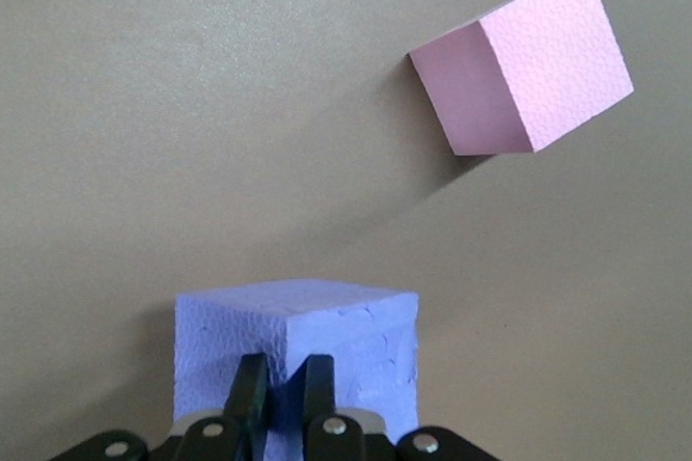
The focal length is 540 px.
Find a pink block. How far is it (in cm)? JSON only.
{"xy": [517, 77], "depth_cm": 21.6}
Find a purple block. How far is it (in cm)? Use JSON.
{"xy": [293, 320], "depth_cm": 15.4}
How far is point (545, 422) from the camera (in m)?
0.305
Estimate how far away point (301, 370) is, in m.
0.154
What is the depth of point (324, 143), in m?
0.257
